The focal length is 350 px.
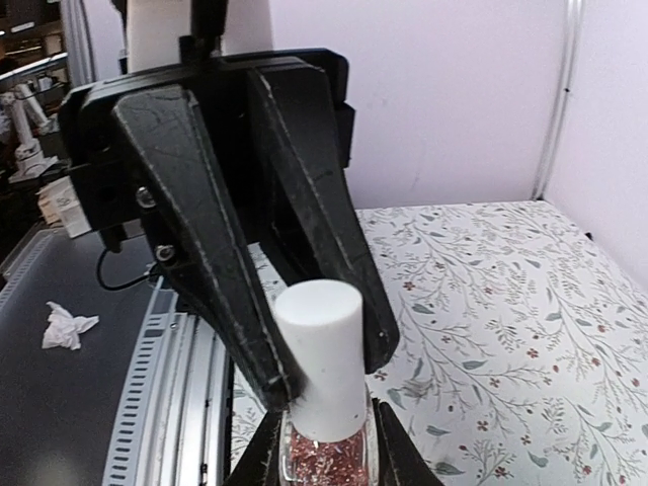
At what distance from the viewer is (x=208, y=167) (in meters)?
0.066

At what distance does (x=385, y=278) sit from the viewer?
514mm

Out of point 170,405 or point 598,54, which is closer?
point 170,405

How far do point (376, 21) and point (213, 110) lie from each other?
1.941 feet

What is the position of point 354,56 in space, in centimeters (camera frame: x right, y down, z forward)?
(5.5, -34.2, 57.6)

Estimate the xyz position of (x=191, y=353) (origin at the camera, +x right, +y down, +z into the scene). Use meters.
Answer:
(-0.169, 0.143, 0.400)

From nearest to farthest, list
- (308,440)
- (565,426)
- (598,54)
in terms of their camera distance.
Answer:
(308,440)
(565,426)
(598,54)

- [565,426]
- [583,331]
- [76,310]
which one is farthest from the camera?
[76,310]

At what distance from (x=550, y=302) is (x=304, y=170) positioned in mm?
534

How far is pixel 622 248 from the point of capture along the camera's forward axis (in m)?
0.523

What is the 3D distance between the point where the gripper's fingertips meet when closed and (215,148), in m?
0.086

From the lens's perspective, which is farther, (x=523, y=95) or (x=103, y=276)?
(x=523, y=95)

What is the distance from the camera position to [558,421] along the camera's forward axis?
11.69 inches

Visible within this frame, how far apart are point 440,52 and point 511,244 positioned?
39.5 cm

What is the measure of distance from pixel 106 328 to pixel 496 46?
869mm

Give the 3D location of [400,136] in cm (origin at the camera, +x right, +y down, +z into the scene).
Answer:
(15.5, -21.5, 67.6)

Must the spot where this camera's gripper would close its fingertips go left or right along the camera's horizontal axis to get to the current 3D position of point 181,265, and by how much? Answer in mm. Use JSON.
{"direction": "left", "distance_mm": 45}

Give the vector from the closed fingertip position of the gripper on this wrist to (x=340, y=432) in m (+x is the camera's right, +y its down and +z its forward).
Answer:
(0.002, -0.013, -0.030)

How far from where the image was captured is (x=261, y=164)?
0.315 feet

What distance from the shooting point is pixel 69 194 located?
24.42 inches

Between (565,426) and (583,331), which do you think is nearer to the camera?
(565,426)

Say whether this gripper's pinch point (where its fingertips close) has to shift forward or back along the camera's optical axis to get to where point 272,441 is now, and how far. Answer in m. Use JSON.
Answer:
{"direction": "back", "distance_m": 0.023}

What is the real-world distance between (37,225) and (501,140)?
45.20 inches

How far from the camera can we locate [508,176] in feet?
2.483

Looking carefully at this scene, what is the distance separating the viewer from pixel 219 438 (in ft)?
1.006

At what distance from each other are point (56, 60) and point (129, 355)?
70.0cm

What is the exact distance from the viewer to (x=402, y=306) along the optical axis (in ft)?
1.532
